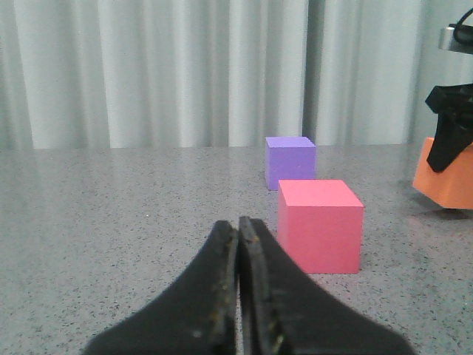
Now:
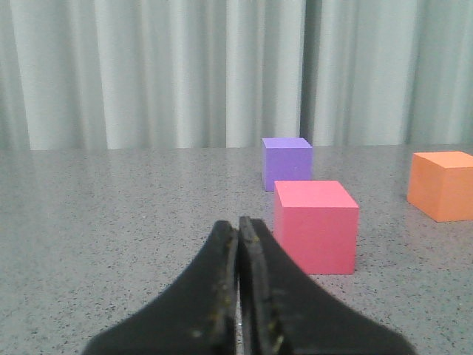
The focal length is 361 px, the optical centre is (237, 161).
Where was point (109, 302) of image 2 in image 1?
[113, 301]
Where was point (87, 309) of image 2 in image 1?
[91, 307]
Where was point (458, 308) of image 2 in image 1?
[464, 308]
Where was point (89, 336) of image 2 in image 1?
[93, 335]
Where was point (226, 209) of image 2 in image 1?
[229, 208]
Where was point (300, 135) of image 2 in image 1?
[303, 134]
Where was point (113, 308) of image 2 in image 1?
[117, 306]
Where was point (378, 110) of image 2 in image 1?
[381, 109]
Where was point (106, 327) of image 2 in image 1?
[110, 325]
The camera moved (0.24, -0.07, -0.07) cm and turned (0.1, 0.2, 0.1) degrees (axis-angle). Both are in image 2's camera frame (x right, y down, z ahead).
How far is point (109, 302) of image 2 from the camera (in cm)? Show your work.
Same point in image 1: (113, 301)
Lens distortion: small
Corrected for the turn = (113, 301) rotated by (-0.1, -0.2, -0.1) degrees = (112, 302)
Disparity in x = 112 - 109 = 3 px, too small to triangulate
Estimated depth ~ 27.0 cm
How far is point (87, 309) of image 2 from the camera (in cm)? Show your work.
Same point in image 1: (91, 307)
Lens distortion: small
Corrected for the turn = (91, 307) rotated by (-0.1, -0.2, -0.1) degrees = (90, 308)
Disparity in x = 90 - 87 = 3 px, too small to triangulate
Estimated depth ~ 26.3 cm
